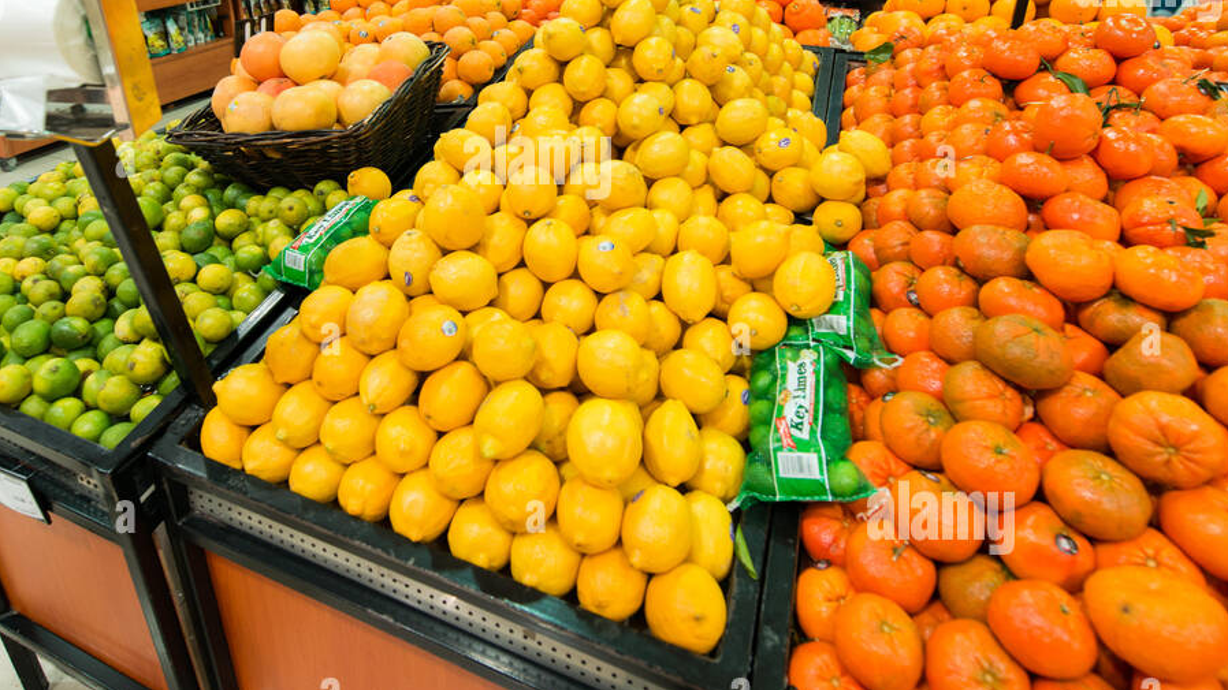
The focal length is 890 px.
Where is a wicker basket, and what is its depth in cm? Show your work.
Position in the image: (324, 148)
Opposite edges: (168, 141), (431, 112)
Apparent span = sqrt((431 - 168)**2 + (141 - 112)**2) = 265 px
Real span ~ 45.0 cm
Depth = focal length * real span / apparent span = 890 * 45.0 / 265 = 151.1 cm
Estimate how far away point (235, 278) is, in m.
1.414
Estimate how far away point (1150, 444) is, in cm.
98.5
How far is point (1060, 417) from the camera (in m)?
1.070
